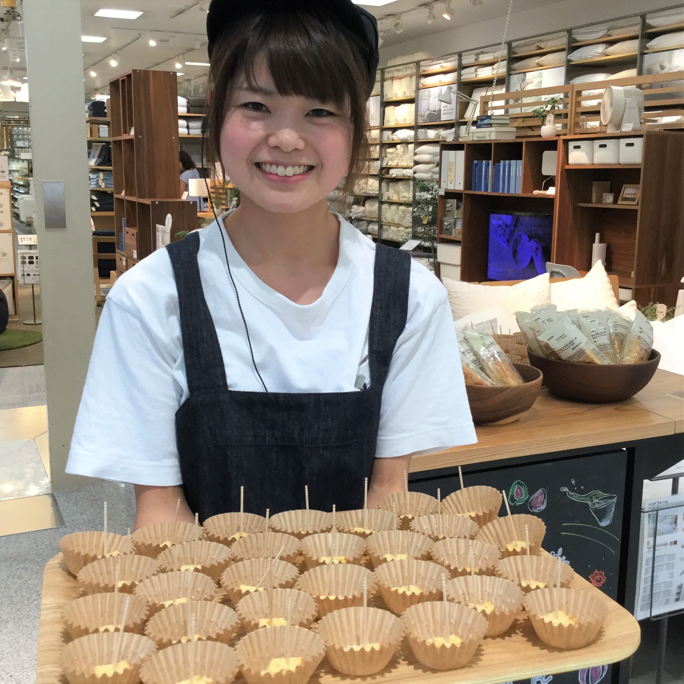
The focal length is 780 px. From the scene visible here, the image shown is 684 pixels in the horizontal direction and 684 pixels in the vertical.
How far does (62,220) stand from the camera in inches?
138

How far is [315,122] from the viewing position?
1.11 m

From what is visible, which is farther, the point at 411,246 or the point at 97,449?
the point at 411,246

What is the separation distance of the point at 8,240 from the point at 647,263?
5.54 m

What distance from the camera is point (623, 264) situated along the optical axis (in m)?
6.09

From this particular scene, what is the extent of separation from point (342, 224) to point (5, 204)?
255 inches

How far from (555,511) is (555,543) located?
0.09 metres

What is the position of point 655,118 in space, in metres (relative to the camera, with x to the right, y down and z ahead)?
(2.40, -1.71, 5.98)

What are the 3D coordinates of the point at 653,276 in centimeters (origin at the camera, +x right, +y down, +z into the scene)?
(225, -48, 566)

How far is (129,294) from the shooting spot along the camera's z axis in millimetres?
1141

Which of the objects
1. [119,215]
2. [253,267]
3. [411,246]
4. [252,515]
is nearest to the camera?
[252,515]

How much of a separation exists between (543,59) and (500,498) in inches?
310

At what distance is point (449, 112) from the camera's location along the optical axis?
9391mm

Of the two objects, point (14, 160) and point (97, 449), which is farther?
point (14, 160)

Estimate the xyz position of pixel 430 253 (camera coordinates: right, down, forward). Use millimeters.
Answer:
(944, -944, 8383)

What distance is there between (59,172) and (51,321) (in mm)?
677

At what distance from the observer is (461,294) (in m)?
3.50

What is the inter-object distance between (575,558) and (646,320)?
30.2 inches

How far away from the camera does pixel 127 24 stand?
1020cm

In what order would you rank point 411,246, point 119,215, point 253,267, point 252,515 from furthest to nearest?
point 119,215 → point 411,246 → point 253,267 → point 252,515

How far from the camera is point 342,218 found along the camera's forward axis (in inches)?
55.0

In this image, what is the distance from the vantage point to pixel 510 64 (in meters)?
8.52

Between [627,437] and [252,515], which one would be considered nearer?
[252,515]
